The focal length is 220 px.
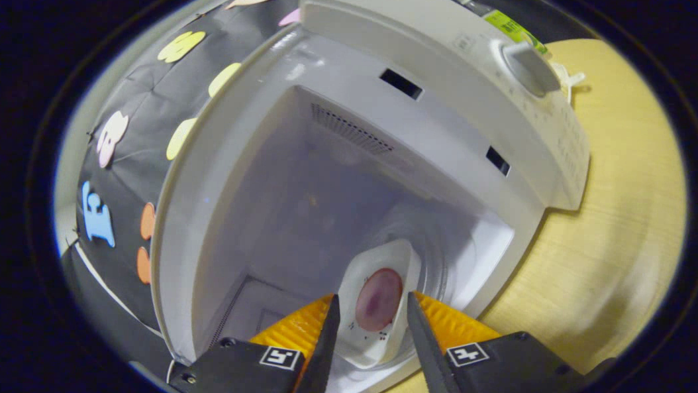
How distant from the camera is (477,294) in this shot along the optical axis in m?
0.117

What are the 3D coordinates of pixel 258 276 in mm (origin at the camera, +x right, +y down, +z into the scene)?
(-189, 179, 376)

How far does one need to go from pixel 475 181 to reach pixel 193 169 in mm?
151

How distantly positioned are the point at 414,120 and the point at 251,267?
41.6 cm

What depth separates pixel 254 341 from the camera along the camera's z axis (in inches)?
2.65

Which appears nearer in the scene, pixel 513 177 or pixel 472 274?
pixel 513 177

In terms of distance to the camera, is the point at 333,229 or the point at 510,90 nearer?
the point at 510,90

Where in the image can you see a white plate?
[395,254]

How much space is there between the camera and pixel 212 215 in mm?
89

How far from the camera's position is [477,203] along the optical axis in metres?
0.118

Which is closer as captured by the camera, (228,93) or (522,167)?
(228,93)

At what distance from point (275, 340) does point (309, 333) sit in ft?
0.059

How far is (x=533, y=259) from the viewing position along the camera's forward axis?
0.391 feet

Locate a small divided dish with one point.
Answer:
(563, 75)

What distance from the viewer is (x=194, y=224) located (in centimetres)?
8.6

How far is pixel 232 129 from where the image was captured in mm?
83

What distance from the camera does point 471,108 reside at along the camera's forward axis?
0.089 meters

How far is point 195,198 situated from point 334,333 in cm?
10.7

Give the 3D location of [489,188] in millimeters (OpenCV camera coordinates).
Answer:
(85, -7, 109)
